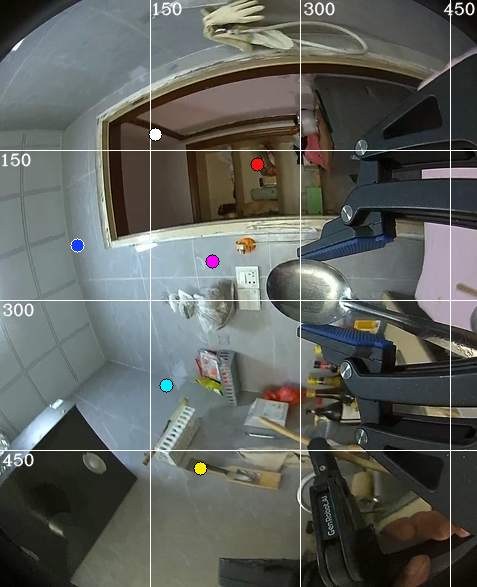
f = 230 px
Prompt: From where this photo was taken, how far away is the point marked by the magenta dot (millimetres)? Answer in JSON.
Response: {"result_mm": 856}

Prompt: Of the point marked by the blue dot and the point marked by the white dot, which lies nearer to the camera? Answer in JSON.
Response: {"result": "point marked by the blue dot"}

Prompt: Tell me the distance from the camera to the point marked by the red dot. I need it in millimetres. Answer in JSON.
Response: {"result_mm": 1865}

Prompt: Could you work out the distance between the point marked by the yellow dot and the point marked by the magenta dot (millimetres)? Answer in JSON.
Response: {"result_mm": 811}

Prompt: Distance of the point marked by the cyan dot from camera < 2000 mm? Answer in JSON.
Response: {"result": true}

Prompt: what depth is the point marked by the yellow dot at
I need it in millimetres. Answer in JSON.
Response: {"result_mm": 664}

